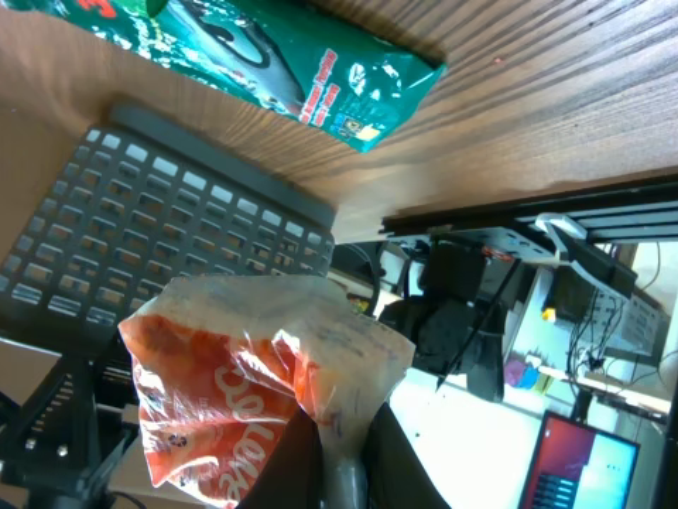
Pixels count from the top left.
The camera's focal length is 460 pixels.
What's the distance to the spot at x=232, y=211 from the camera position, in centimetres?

About 56.8 centimetres

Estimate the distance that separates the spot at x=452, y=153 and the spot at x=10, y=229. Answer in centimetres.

About 77.5 centimetres

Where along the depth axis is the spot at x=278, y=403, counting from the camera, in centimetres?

About 11.0 centimetres

